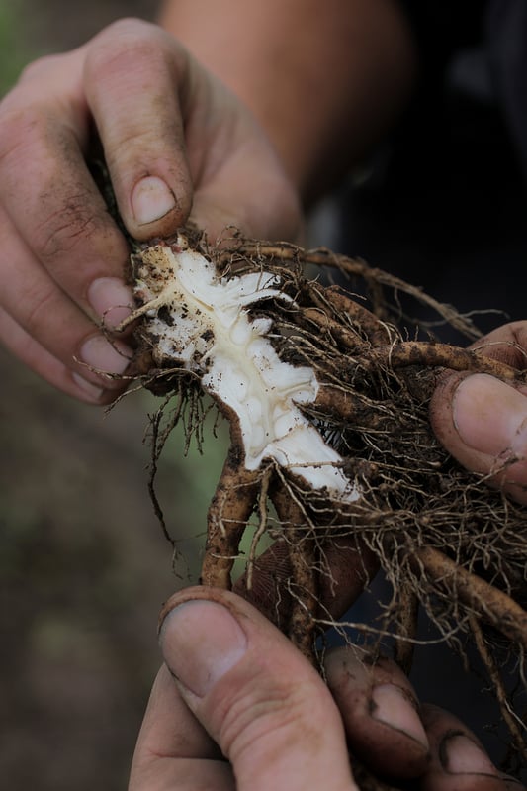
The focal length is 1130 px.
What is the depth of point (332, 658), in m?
0.22
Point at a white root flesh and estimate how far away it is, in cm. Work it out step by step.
Pixel: (237, 359)
Edge pixels: (152, 247), (348, 502)
Span in pixels = √((348 - 152)² + (502 - 247)²) = 322 px
Physical span ≈ 7.2 cm
Depth = focal length × physical span / span in pixels = 1130 × 7.2 / 322 = 25.3 cm
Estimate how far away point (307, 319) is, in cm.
25.0
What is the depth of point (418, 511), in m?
0.24
